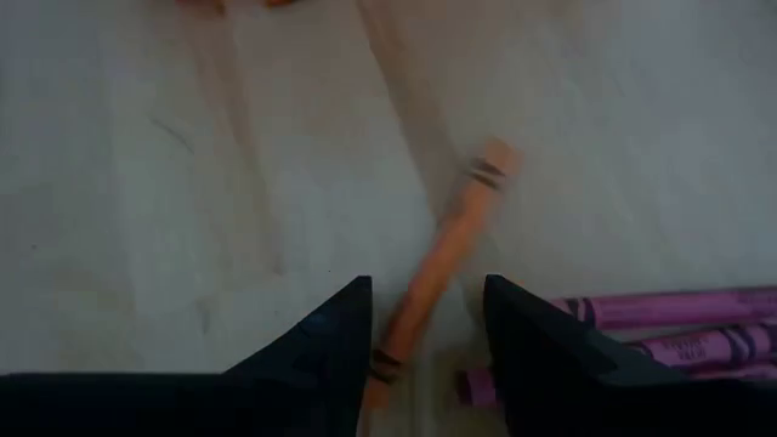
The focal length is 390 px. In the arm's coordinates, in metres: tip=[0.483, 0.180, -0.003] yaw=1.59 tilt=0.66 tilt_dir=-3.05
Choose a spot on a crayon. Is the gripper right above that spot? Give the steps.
Crayon: pixel (726, 305)
Where the gripper would land: (430, 287)
Offset right in the picture ≈ 0.078 m
Offset up in the picture ≈ -0.006 m
Picture right, in the arm's axes = (cos(yaw), sin(yaw)) = (cos(1.59), sin(1.59)) = (-0.019, 1.000)
Picture up, in the arm's axes = (-sin(yaw), cos(yaw)) = (-1.000, -0.019)
Move = offset right × picture right + offset up × picture up = 0.078 × (-0.019, 1.000) + (-0.006) × (-1.000, -0.019) = (0.005, 0.078) m
Target = tip + move = (0.483, 0.180) + (0.005, 0.078) = (0.488, 0.258) m
Distance to move = √(0.005² + 0.078²) = 0.078 m
Lined up (within 0.02 m)? 0.078 ≥ 0.02, so no
